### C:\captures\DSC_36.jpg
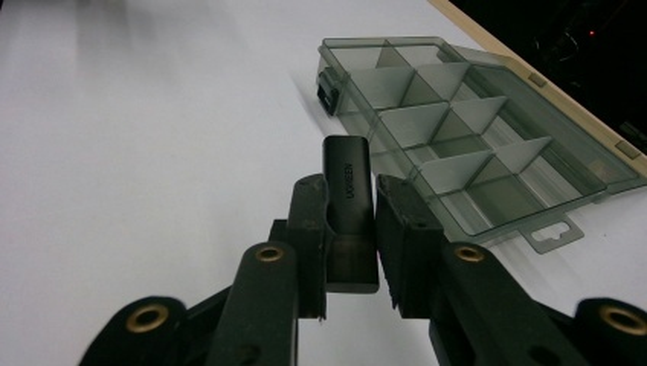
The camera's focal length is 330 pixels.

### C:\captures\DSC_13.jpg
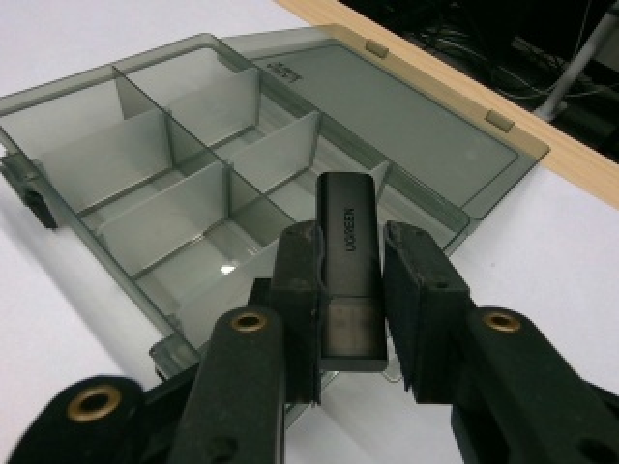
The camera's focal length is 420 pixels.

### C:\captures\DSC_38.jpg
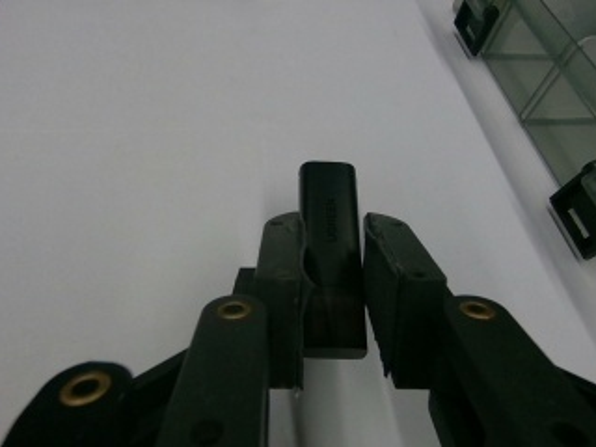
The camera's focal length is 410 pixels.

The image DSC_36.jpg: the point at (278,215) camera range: 20.5 cm
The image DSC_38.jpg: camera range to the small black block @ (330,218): 9.9 cm
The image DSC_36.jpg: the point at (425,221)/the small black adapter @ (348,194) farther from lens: the small black adapter @ (348,194)
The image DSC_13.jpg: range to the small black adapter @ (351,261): 9.4 cm
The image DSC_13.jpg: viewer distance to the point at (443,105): 31.2 cm
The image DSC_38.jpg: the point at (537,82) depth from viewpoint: 17.1 cm
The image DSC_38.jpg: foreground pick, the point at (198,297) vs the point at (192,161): the point at (198,297)
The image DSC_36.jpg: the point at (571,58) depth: 169.8 cm
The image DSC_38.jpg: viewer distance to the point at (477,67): 20.7 cm
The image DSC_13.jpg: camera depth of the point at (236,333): 6.7 cm
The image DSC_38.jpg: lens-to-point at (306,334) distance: 8.4 cm
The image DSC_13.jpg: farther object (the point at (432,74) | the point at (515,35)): the point at (515,35)
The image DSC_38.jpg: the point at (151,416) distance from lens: 6.3 cm
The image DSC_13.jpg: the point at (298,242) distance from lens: 9.0 cm
